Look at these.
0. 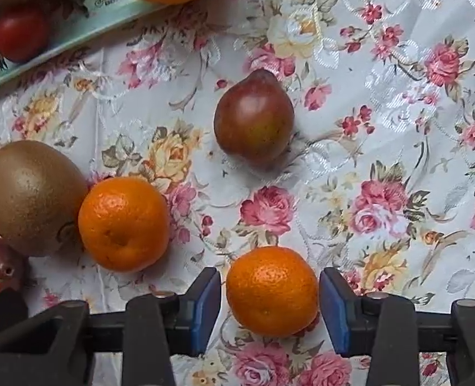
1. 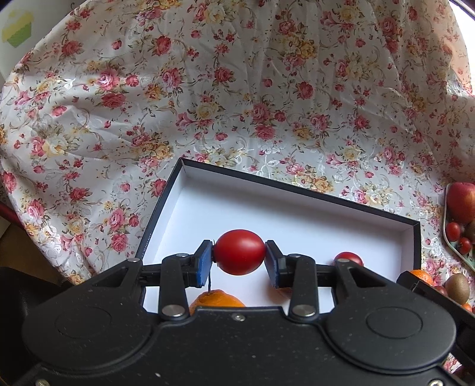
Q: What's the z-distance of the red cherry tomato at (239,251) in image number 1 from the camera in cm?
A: 12.4
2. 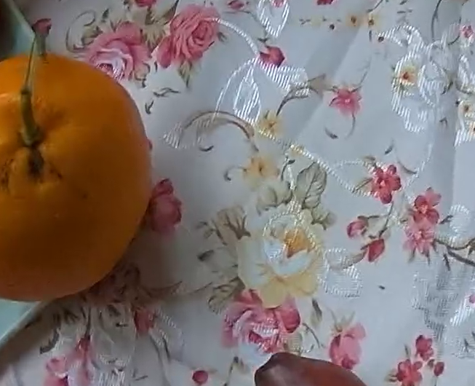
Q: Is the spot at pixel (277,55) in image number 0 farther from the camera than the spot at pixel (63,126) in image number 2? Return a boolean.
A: True
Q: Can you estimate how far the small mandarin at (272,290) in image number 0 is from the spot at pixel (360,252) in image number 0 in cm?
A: 5.0
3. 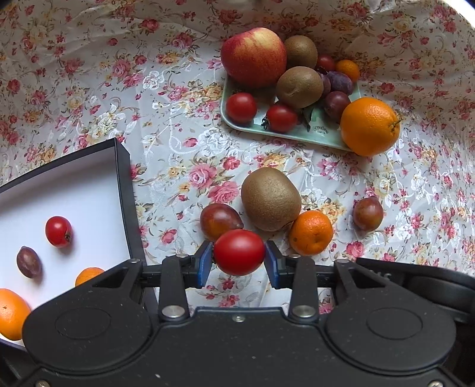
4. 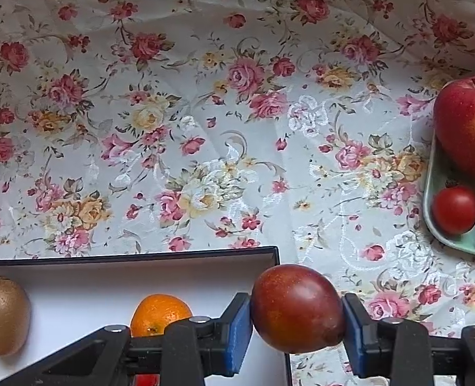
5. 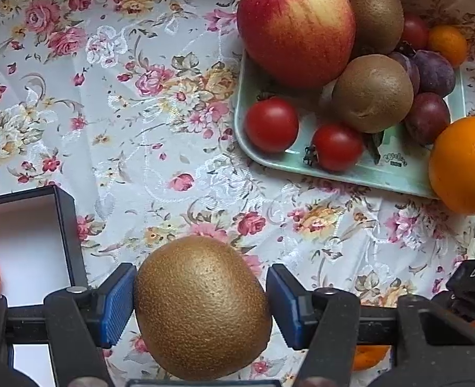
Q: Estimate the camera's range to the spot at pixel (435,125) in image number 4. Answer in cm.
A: 24.2
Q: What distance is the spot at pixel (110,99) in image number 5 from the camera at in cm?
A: 24.1
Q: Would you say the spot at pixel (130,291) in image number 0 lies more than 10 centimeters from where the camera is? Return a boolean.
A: True
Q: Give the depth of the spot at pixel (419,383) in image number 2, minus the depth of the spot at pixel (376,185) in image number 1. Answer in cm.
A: -14.2
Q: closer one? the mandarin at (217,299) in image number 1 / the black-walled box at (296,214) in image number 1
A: mandarin
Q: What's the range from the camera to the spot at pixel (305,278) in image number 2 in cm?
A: 16.3
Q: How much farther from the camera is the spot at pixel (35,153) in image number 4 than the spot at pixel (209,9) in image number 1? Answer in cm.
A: 9.1
